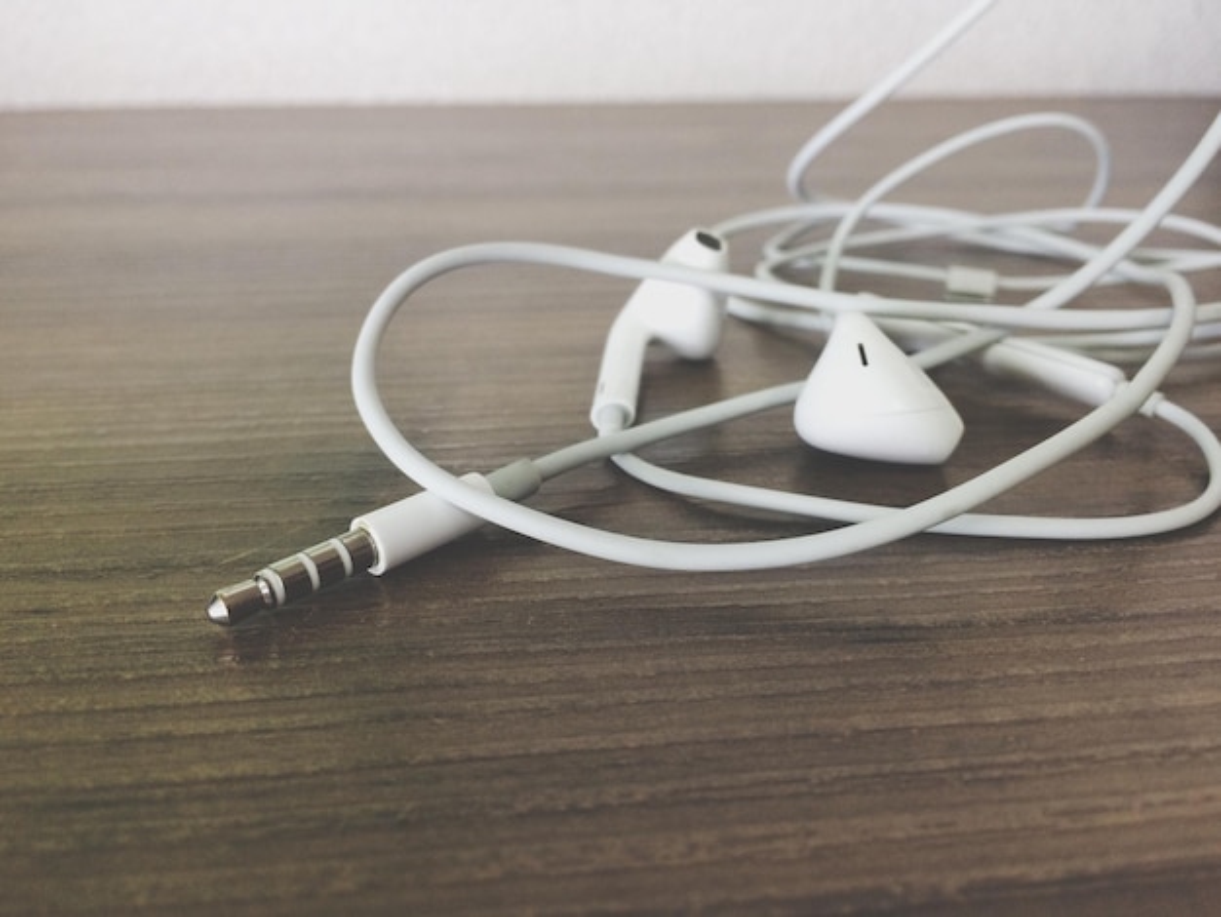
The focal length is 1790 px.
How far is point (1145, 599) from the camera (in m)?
0.162
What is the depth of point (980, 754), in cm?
14.5
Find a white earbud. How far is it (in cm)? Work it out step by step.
Location: (660, 324)
Endpoints: (593, 426), (722, 239)
Apparent size = sqrt((722 - 593)^2 + (426 - 239)^2) = 227 px
Real size: about 2.5 cm
Distance from the camera = focal length * real size / apparent size = 1790 * 2.5 / 227 = 19.7 cm
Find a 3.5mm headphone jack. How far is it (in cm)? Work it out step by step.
Location: (367, 547)
Endpoints: (207, 613), (535, 473)
Apparent size = sqrt((535 - 207)^2 + (613 - 473)^2) = 357 px
Real size: about 3.2 cm
Distance from the camera = focal length * real size / apparent size = 1790 * 3.2 / 357 = 16.0 cm
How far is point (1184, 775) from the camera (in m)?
0.144
